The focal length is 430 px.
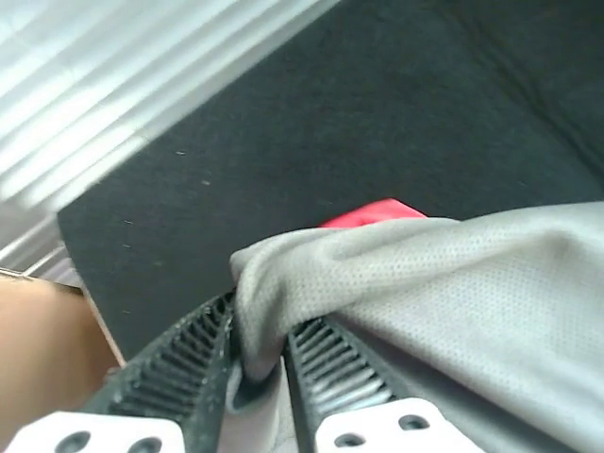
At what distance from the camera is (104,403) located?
7.8 centimetres

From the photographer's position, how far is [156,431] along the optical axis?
0.070 m

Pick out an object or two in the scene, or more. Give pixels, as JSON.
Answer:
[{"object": "red cloth", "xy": [377, 212]}]

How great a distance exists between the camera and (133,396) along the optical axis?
0.265ft
